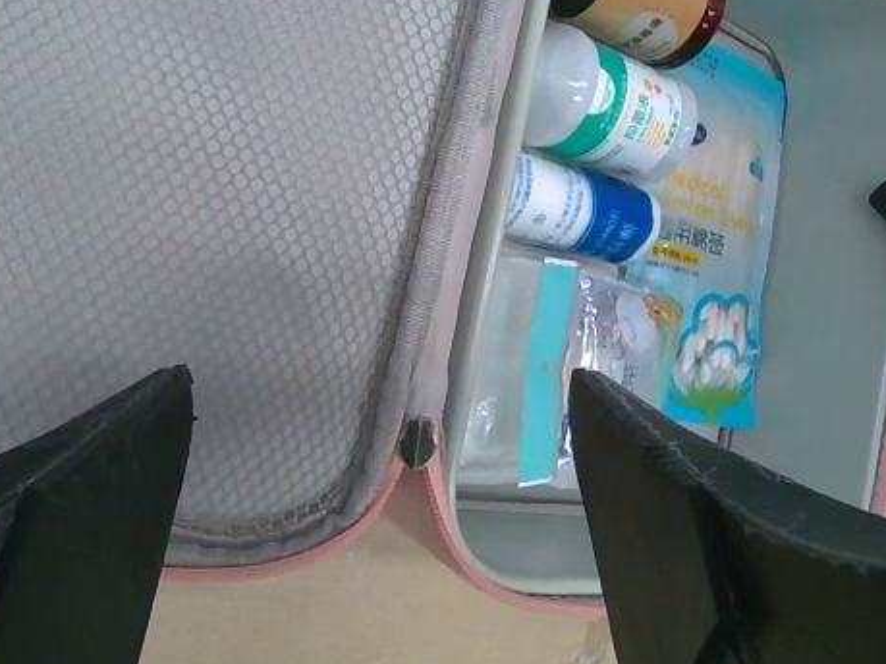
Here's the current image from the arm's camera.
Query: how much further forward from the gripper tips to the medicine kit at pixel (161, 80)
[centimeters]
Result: 6.8 cm
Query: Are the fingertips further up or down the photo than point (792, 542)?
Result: up
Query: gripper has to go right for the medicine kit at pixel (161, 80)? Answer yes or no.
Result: no
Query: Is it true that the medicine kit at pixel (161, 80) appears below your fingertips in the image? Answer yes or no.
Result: no
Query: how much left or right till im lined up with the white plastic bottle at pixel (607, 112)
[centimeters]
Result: right by 7.7 cm
